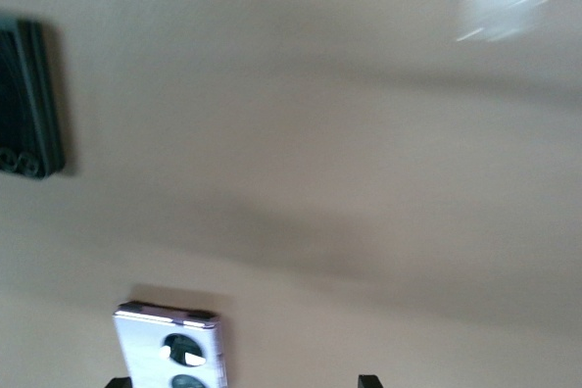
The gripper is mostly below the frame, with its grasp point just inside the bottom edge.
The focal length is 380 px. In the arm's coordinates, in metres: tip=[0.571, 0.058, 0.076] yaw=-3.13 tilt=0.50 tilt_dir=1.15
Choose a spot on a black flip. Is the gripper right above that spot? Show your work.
Black flip: pixel (5, 97)
Going straight down, the gripper lands at: (283, 273)
Gap right in the image: about -0.149 m
Gap up in the image: about 0.103 m
Image right, in the arm's axes = (cos(yaw), sin(yaw)) = (cos(-3.13), sin(-3.13)) = (-1.000, -0.012)
Image up, in the arm's axes = (-sin(yaw), cos(yaw)) = (0.012, -1.000)
Move = gap right * image right + gap up * image up = -0.149 * (-1.000, -0.012) + 0.103 * (0.012, -1.000) = (0.150, -0.101) m
New position = tip + move = (0.571, 0.058) + (0.150, -0.101) = (0.721, -0.043) m
Length of the move = sqrt(0.150^2 + (-0.101)^2) = 0.181 m
Lined up (within 0.02 m)? 0.181 >= 0.02, so no
